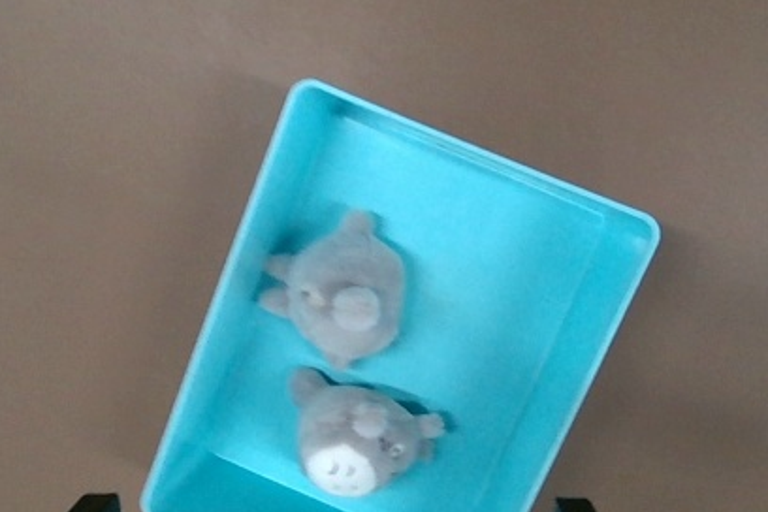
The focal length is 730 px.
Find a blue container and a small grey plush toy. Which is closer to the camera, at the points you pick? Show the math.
Blue container: pixel (524, 264), depth ≈ 55.2 cm
Small grey plush toy: pixel (362, 439), depth ≈ 50.1 cm
Depths: 50.1 < 55.2
Closer to the camera: small grey plush toy
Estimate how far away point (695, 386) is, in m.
0.553
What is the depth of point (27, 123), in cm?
57.2
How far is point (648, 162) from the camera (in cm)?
53.1
